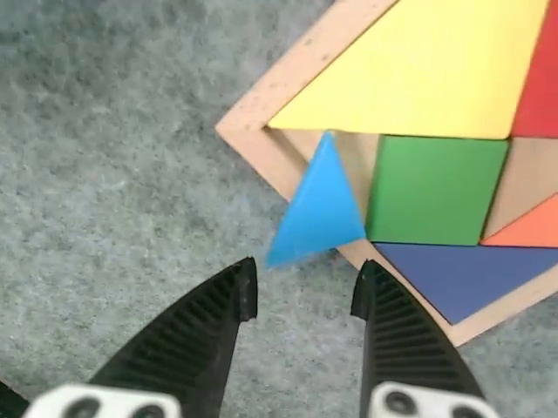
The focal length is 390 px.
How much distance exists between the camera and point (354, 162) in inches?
5.02

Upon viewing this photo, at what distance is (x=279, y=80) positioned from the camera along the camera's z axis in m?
0.12

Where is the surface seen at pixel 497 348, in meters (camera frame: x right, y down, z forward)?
(0.097, 0.063, 0.173)

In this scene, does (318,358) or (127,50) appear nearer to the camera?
(127,50)

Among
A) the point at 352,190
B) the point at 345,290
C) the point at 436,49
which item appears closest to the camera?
the point at 436,49

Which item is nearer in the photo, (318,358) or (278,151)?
(278,151)

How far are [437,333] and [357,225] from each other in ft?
0.15

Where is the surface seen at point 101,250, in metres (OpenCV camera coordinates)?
(-0.065, 0.017, 0.149)

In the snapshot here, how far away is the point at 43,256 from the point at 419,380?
13.7cm

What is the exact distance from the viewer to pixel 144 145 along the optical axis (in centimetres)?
13.1

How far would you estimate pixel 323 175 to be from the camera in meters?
0.12

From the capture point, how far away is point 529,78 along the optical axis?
4.39 inches

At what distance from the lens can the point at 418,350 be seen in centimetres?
8.9

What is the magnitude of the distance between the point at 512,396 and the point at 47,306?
0.21 m

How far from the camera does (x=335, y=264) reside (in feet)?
0.51

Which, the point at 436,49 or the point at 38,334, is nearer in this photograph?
the point at 436,49

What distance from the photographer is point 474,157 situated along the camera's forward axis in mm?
121

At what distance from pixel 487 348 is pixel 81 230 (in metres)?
0.17

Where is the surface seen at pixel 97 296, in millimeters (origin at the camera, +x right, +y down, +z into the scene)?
(-71, 37, 159)

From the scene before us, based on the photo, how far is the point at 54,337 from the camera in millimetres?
168

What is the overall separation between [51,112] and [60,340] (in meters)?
0.10

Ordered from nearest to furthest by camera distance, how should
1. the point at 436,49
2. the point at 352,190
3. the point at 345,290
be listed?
the point at 436,49
the point at 352,190
the point at 345,290
